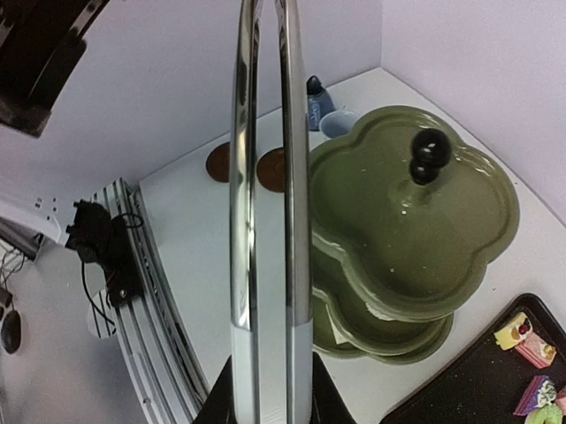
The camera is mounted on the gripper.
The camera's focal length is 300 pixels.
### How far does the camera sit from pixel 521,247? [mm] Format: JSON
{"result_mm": 424}

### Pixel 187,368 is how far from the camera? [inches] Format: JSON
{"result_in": 16.8}

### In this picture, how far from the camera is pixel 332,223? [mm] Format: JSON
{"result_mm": 240}

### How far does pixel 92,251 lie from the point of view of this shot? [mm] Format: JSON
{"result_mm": 430}

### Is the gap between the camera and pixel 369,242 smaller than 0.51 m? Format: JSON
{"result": true}

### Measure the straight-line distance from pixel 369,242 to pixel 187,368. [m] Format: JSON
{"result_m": 0.368}

